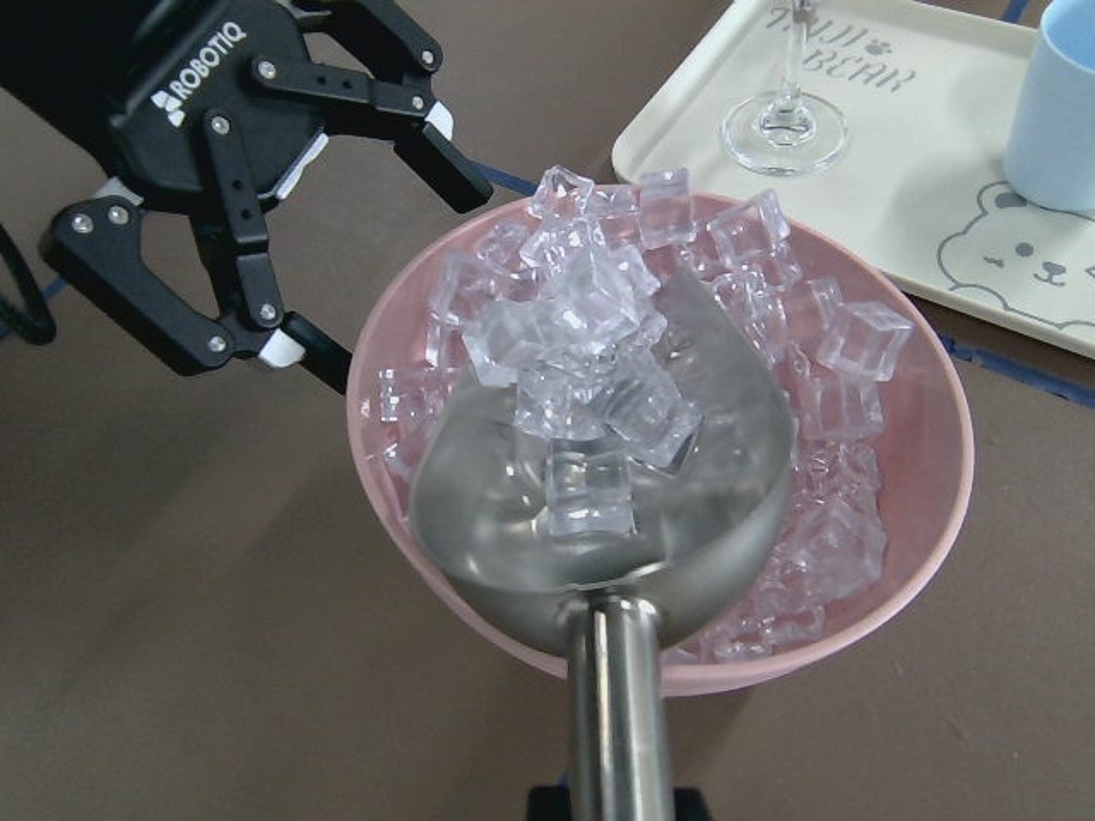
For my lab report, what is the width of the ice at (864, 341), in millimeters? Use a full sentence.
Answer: The ice at (864, 341) measures 25mm across.
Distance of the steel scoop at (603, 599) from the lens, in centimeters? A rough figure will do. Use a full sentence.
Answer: The distance from the camera to the steel scoop at (603, 599) is 14cm.
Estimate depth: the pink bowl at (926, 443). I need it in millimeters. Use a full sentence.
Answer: The pink bowl at (926, 443) appears at a camera distance of 260mm.
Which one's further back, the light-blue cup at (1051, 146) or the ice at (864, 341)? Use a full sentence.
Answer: Seen from the camera, of the light-blue cup at (1051, 146) and the ice at (864, 341) the further one is the light-blue cup.
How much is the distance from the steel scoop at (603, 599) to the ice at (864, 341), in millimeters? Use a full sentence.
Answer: The ice at (864, 341) lies at a distance from the steel scoop at (603, 599) of about 179mm.
